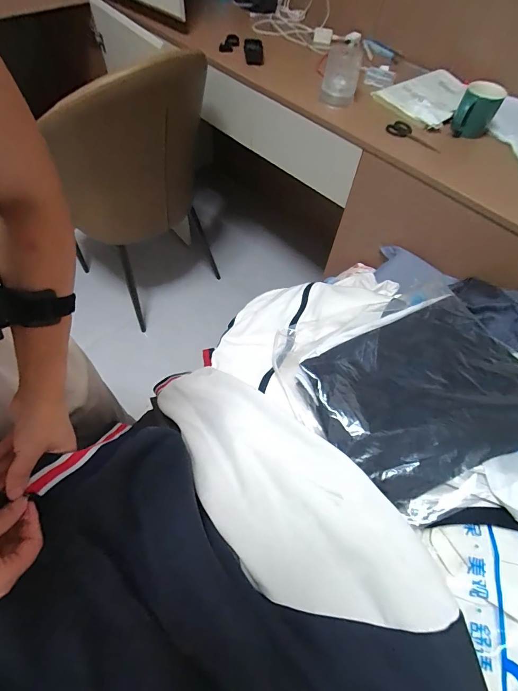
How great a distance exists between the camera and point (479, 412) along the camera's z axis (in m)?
0.451

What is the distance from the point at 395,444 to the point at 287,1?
58.80 inches

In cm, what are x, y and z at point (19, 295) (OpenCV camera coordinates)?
(-23.8, -4.9, 33.8)

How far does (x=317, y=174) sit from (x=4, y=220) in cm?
82.3

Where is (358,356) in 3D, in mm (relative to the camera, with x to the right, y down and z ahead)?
(147, 17, 503)

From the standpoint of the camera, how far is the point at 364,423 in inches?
17.36

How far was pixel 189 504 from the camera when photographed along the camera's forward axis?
0.432m

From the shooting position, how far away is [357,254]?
99.8 cm

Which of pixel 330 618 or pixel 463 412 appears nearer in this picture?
pixel 330 618

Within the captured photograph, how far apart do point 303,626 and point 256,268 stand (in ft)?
5.215

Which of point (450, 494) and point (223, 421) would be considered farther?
point (223, 421)

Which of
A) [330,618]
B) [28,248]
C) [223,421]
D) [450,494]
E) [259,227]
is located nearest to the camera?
[28,248]

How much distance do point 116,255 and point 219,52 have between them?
857 millimetres

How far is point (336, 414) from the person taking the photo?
17.64 inches

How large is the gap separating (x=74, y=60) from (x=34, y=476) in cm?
163.2

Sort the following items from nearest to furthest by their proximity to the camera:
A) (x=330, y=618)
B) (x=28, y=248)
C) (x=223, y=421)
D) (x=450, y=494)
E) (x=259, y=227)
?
(x=28, y=248), (x=330, y=618), (x=450, y=494), (x=223, y=421), (x=259, y=227)

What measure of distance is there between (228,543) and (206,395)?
23.8 cm

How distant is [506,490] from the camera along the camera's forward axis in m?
0.403

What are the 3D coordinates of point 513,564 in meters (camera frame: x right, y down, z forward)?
(0.284, 0.244, 0.379)

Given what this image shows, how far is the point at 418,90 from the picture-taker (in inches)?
35.75

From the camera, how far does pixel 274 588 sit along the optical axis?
378 mm

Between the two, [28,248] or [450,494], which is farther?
[450,494]

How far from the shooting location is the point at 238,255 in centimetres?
180.3
